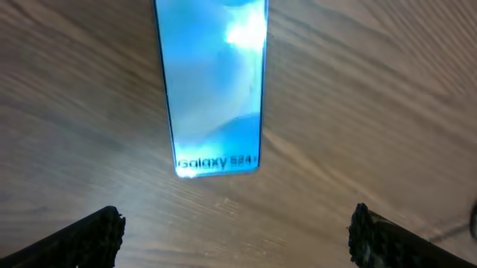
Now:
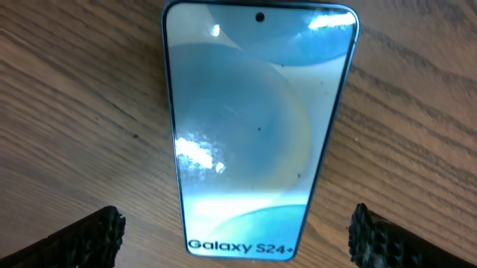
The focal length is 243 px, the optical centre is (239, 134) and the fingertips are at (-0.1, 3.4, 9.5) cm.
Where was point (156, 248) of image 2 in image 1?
[151, 179]
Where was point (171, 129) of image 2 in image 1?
[160, 62]
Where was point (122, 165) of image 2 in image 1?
[122, 100]
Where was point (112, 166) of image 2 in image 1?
[114, 102]
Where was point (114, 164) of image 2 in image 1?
[116, 100]
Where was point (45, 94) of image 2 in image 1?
[65, 43]
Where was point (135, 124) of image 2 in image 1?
[132, 63]
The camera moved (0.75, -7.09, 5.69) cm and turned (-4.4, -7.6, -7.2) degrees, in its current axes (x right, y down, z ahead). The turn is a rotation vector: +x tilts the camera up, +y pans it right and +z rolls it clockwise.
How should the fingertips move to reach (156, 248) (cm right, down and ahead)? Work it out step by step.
In image 1: (151, 179)
Lens distortion: small
Corrected for the turn = (151, 179) rotated by (4.4, 7.6, 7.2) degrees = (183, 150)
Parallax in y = 150 − 248 = -98 px
Pixels from centre = 150 − 134 = 16 px
Depth = (focal length × move down − pixels from centre × move ahead) ÷ parallax = (243 × (-7.09) − 16 × 5.69) ÷ (-98) = (-1722.87 − 91.04) ÷ (-98) = -1813.91 ÷ (-98) = 18.5 cm
Right of the camera = (x − centre x) × depth ÷ focal length = (156 − 239) × 18.5 ÷ 243 = -6.3 cm
Down from the camera = (y − centre y) × depth ÷ focal length = (248 − 134) × 18.5 ÷ 243 = 8.7 cm
From the fingertips = (right, down, depth) − fingertips = (-6.3, 8.7, 18.5) − (-0.1, 3.4, 9.5) = (-6.2, 5.3, 9.0) cm
If I closed now, would that point be between the fingertips? no
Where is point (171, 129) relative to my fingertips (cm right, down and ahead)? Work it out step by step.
In image 1: (160, 62)
Lens distortion: small
Corrected for the turn = (160, 62) rotated by (4.4, 7.6, 7.2) degrees = (203, 36)
Parallax in y = 36 − 129 = -93 px
Pixels from centre = 36 − 134 = -98 px
Depth = (focal length × move down − pixels from centre × move ahead) ÷ parallax = (243 × (-7.09) − (-98) × 5.69) ÷ (-93) = (-1722.87 − (-557.62)) ÷ (-93) = -1165.25 ÷ (-93) = 12.5 cm
Right of the camera = (x − centre x) × depth ÷ focal length = (171 − 239) × 12.5 ÷ 243 = -3.5 cm
Down from the camera = (y − centre y) × depth ÷ focal length = (129 − 134) × 12.5 ÷ 243 = -0.3 cm
From the fingertips = (right, down, depth) − fingertips = (-3.5, -0.3, 12.5) − (-0.1, 3.4, 9.5) = (-3.4, -3.7, 3.0) cm
If I closed now, would that point be between the fingertips? no
